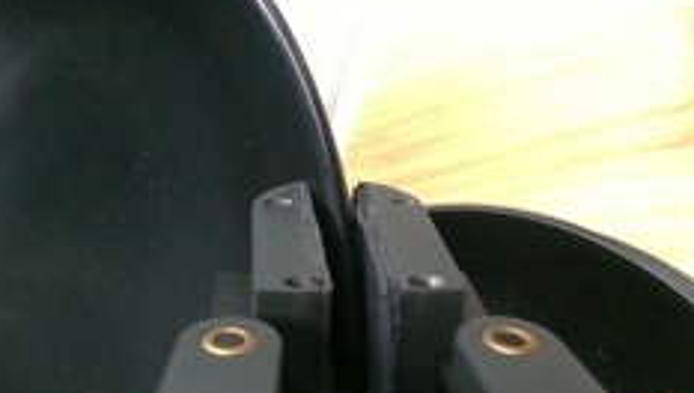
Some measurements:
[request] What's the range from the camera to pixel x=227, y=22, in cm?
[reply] Roughly 13.7 cm from the viewpoint.
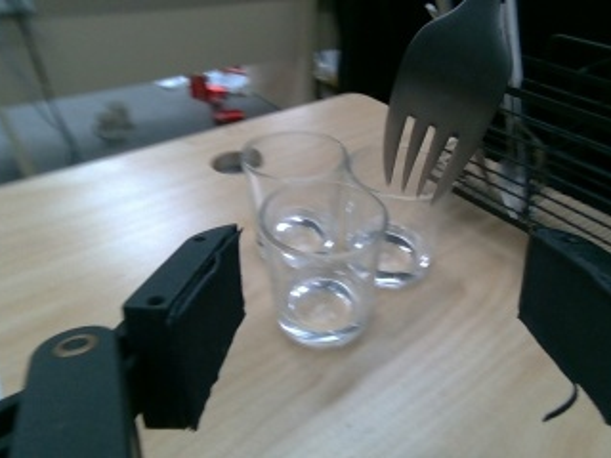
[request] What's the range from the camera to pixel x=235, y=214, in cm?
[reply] Roughly 37.8 cm from the viewpoint.
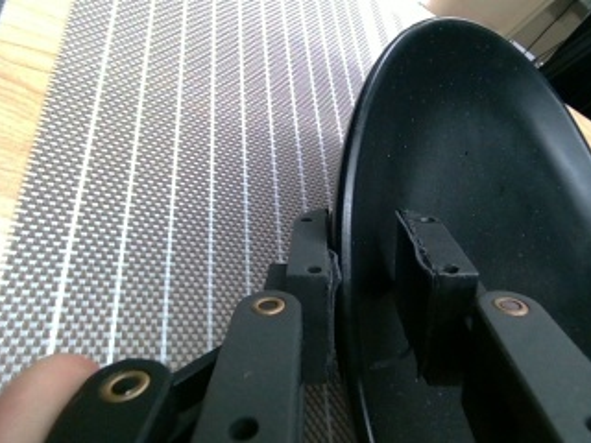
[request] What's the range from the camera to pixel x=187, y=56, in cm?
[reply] Roughly 16.6 cm from the viewpoint.
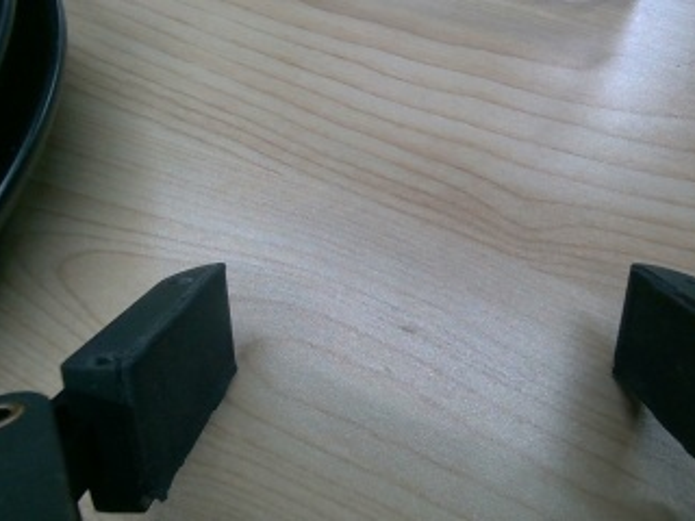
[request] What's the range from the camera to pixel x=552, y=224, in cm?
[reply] Roughly 11.3 cm from the viewpoint.
